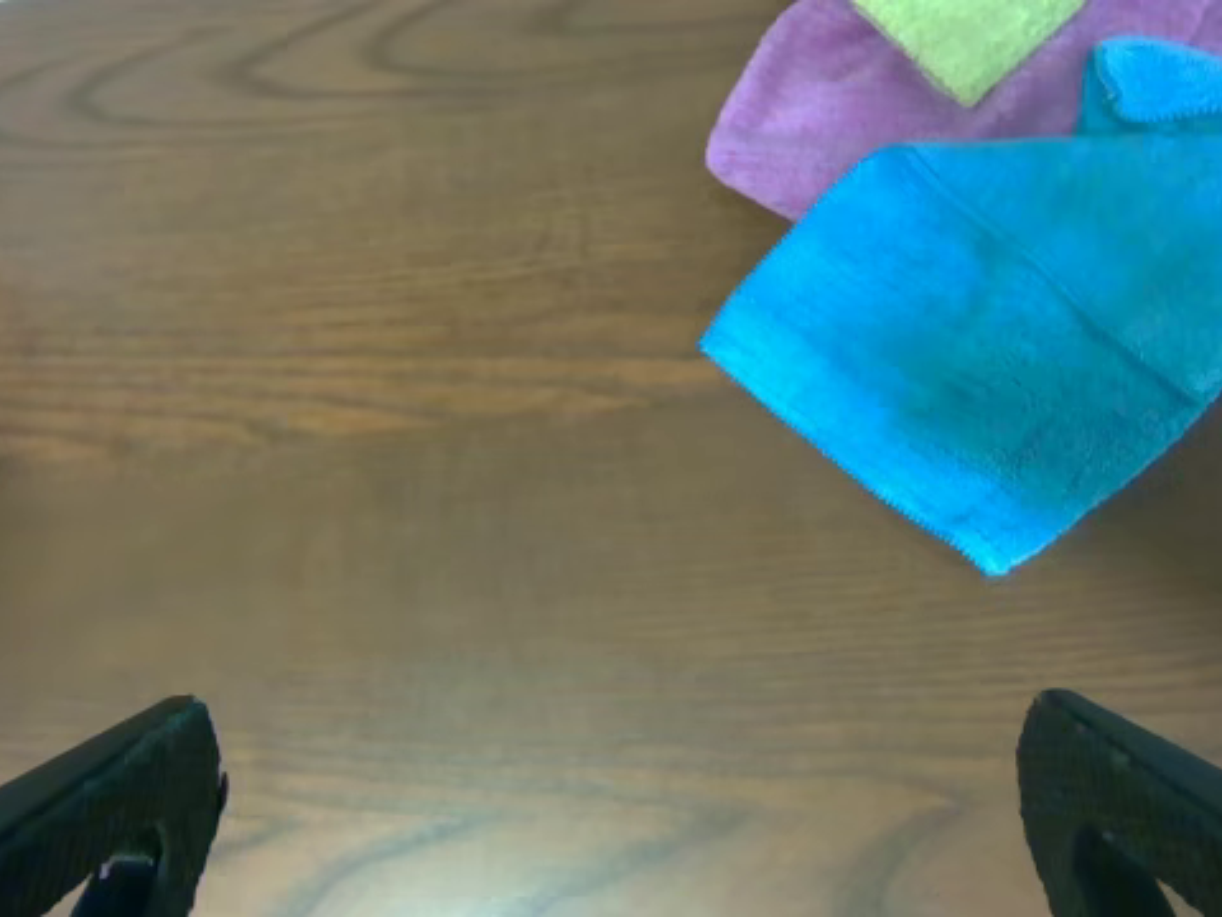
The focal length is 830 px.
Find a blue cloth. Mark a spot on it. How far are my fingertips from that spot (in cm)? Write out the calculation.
Where the fingertips would meet: at (604, 758), depth ≈ 9.5 cm
Blue cloth: at (1017, 296), depth ≈ 35.1 cm
Forward = object depth − fingertip depth = 35.1 − 9.5 = 25.6 cm
Right of the fingertips ≈ 17.6 cm
Down from the fingertips ≈ -10.2 cm
Total distance = √(forward² + right² + down²) = √(25.6² + 17.6² + (-10.2)²) = 32.7 cm
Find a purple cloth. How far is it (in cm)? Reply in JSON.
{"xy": [831, 98], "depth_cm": 40.6}
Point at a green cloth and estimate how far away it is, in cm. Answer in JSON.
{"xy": [966, 39], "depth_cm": 37.7}
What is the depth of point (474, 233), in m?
0.437
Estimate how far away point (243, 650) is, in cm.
38.6
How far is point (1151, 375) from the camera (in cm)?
33.5
